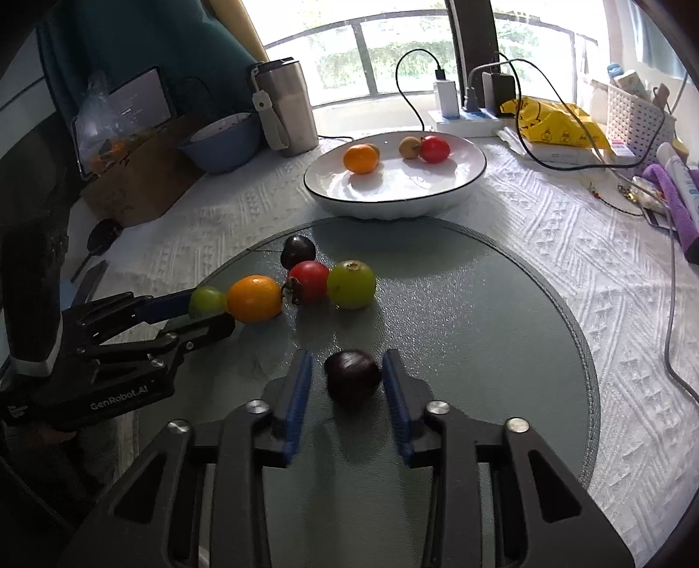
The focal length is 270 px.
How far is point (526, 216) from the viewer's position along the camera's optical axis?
0.601 ft

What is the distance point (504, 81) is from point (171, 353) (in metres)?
0.456

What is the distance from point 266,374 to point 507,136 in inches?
14.43

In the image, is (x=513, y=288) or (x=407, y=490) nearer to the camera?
(x=407, y=490)

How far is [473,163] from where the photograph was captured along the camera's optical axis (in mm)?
216

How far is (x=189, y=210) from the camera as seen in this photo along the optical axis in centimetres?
35.1

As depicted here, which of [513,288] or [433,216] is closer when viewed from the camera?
[513,288]

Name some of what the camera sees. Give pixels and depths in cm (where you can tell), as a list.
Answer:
- white plate (437, 184): 22.9 cm
- brown fruit (409, 147): 26.2 cm
- cardboard box (140, 184): 31.9 cm
- white basket (633, 118)
- red tomato (434, 149): 24.2 cm
- yellow bag (550, 120)

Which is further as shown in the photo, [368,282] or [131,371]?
[368,282]

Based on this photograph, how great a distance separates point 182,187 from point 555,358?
56.3cm

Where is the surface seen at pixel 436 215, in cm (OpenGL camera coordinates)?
(7.5, 5.7, -20.7)

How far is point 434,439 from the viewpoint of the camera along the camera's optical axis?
6.5cm

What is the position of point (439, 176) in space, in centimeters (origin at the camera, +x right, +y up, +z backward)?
(9.2, 10.6, -23.7)

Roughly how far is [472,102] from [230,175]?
1.338 ft

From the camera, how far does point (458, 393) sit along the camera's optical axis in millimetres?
116

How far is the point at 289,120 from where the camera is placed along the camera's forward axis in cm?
33.9

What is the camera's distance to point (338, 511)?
91 millimetres

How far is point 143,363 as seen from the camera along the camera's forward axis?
0.100 meters
